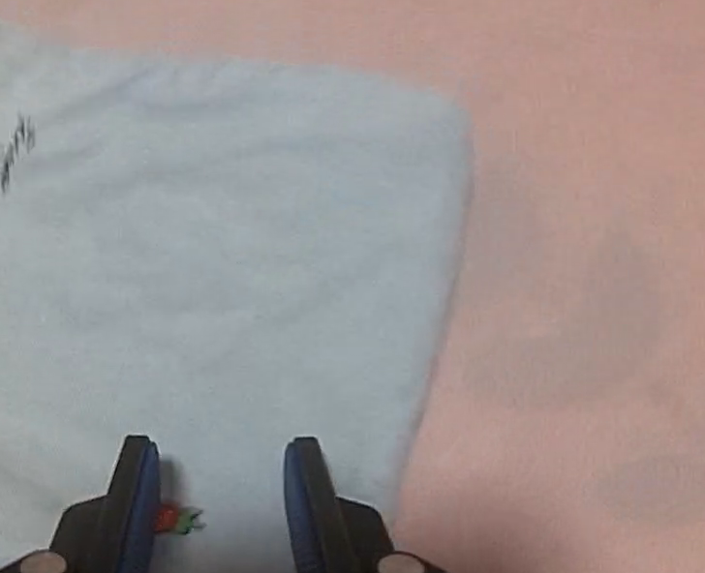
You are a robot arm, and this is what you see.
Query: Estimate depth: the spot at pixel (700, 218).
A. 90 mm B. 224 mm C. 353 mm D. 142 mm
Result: B
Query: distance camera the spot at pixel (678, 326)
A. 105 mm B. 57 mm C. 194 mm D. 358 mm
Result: C
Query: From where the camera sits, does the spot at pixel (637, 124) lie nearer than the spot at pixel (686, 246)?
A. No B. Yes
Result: A
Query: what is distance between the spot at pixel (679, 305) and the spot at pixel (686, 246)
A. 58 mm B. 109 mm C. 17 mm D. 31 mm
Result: D
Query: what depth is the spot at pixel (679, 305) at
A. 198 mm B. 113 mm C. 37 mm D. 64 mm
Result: A
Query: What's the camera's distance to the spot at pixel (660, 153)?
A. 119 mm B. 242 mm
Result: B
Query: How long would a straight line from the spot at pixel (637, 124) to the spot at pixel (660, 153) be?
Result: 18 mm
